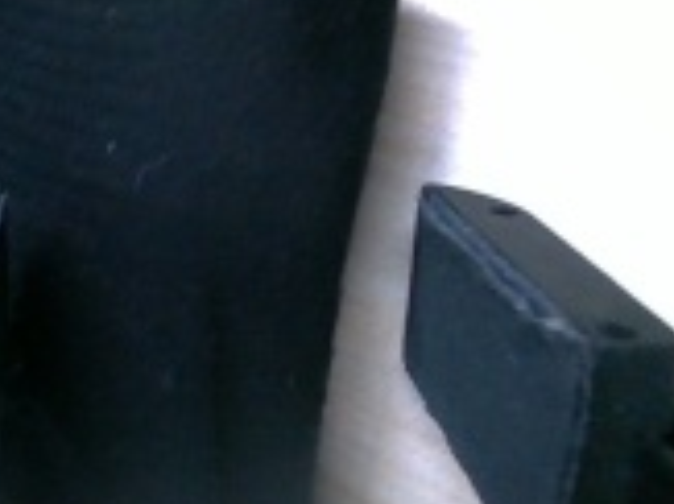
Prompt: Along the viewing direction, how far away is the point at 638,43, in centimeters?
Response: Somewhere near 11.7cm.

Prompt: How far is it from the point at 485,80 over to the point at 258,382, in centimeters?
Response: About 5.3cm, straight-line.

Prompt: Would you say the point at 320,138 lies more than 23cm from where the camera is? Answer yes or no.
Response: no

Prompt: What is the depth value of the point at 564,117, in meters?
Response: 0.118m from the camera.

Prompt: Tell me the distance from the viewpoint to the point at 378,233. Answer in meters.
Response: Estimated at 0.121m.

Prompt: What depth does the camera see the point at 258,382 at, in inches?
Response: I'd estimate 3.7in.

